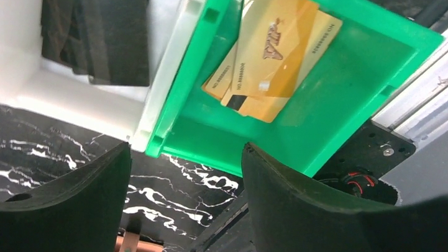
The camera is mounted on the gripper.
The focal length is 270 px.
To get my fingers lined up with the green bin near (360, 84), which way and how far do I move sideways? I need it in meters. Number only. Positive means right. +0.111
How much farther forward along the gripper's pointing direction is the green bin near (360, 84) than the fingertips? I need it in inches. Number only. 1.5
